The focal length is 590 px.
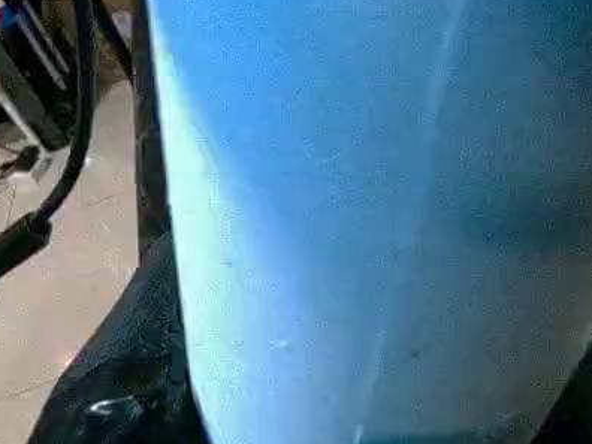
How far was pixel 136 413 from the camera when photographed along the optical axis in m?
0.063

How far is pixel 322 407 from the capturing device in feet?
0.194

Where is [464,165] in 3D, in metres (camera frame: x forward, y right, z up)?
(0.043, 0.012, 0.004)

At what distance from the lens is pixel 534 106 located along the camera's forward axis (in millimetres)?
41

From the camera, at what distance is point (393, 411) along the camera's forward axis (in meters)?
0.059

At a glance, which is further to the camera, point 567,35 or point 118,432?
point 118,432

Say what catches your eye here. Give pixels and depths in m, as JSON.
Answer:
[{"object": "leg", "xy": [367, 192], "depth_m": 0.045}]

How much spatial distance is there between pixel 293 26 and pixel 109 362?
0.154 feet

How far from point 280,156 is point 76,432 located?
0.125ft

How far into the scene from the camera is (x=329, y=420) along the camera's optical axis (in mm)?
60

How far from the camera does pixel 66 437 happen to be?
6.1cm

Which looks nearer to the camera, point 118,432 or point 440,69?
point 440,69

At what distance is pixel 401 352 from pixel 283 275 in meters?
0.013

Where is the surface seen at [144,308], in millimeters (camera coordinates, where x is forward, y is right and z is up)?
(76, -19, -11)

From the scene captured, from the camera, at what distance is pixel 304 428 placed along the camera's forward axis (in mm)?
61

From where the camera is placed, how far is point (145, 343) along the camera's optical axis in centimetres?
7.1
